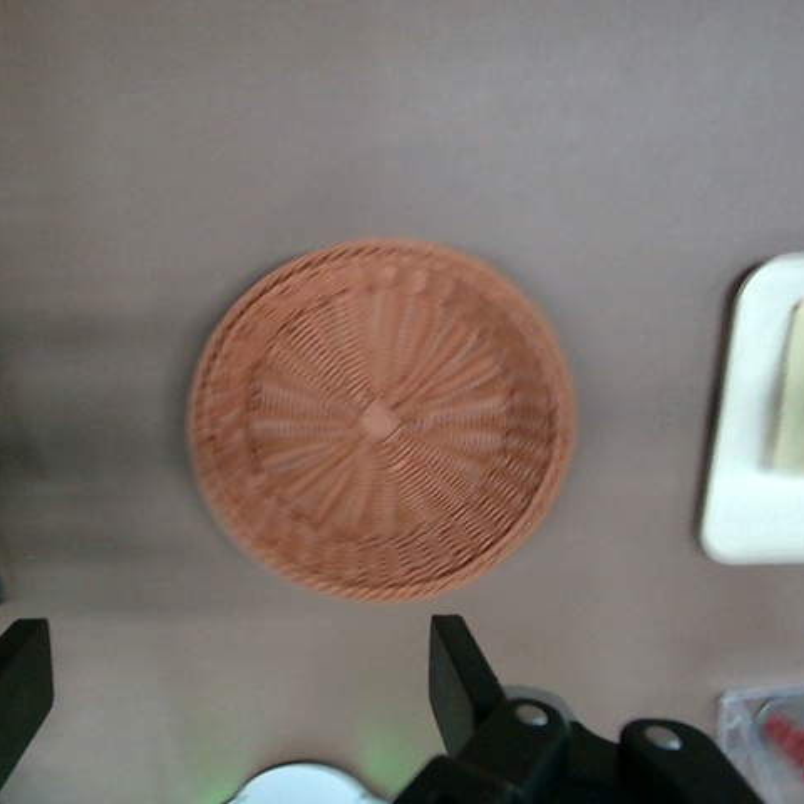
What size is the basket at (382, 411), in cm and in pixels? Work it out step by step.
Physical size ~ 29.2 cm
Opposite edges: (190, 421), (572, 421)
Size in pixels = 572 - 190 = 382 px
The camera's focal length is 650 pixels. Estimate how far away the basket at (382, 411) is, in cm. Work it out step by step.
Depth = focal length * physical size / size in pixels = 650 * 29.2 / 382 = 49.7 cm
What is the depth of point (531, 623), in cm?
61.5
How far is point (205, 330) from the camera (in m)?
0.534
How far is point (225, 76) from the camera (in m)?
0.475
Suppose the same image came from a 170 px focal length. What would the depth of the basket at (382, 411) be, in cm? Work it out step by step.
Depth = focal length * physical size / size in pixels = 170 * 29.2 / 382 = 13.0 cm
